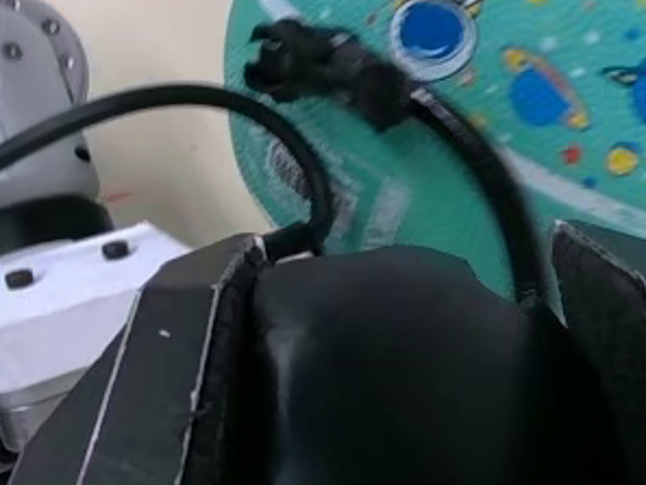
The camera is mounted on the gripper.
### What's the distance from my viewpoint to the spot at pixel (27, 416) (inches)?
Its depth is about 6.9 inches.

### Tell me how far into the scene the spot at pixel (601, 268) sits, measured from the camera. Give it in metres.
Looks like 0.082 metres.

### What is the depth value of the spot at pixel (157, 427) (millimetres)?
About 65 millimetres from the camera.

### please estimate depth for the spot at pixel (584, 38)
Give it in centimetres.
Somewhere near 19.9 centimetres.

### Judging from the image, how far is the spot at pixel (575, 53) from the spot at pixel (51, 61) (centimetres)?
About 14.5 centimetres, straight-line.

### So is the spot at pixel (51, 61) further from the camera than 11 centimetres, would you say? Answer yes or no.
Yes

